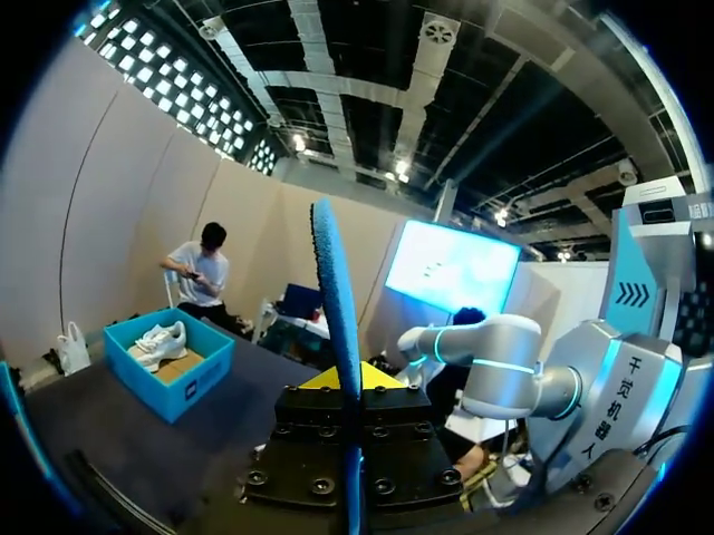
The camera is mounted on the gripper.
Operator: The surface at <272, 163> — depth? Use m. Roughly is fine. Digits only.
Robot: 6.7
Operator: Which is further off, the surface at <291, 99> or the surface at <322, 163>?
Robot: surface at <322, 163>
Operator: Report the depth value at the surface at <225, 391>. Use m. Roughly is fine. Digits only.
Robot: 0.6
Operator: What's the as-the-crow-flies distance from the surface at <440, 225> to the surface at <291, 99>? Use m. Roughly is fine. Digits only.
Robot: 5.0
Operator: What's the range from the camera to the surface at <428, 183>? Use m. Roughly is fine. Digits only.
Robot: 6.2
Operator: Estimate the true distance between the surface at <428, 183> and the surface at <286, 222>. Use m. Roughly is fine. Digits only.
Robot: 5.1
